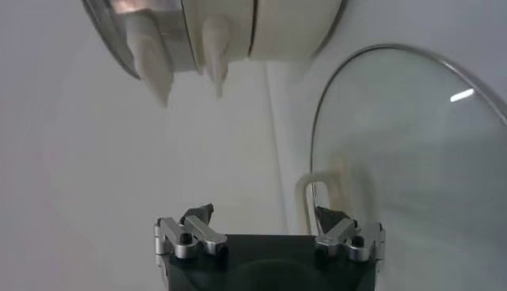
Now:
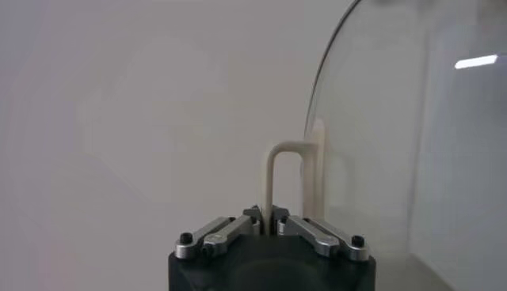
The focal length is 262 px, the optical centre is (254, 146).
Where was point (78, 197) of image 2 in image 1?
out of view
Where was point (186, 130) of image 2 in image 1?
[31, 210]
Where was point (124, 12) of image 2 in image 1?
out of view
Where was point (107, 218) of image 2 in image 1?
out of view
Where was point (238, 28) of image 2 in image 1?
[83, 98]
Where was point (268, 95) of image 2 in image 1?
[121, 159]
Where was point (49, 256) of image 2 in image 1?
out of view
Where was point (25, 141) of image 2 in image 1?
out of view
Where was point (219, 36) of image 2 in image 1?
[63, 109]
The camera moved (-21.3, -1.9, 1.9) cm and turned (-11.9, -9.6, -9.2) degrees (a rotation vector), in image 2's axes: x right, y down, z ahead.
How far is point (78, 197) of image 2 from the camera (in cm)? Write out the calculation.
In image 1: out of view, so can't triangulate
Estimated depth ≈ 66.1 cm
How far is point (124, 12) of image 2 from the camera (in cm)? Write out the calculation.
In image 1: out of view, so can't triangulate
Estimated depth ≈ 60.6 cm
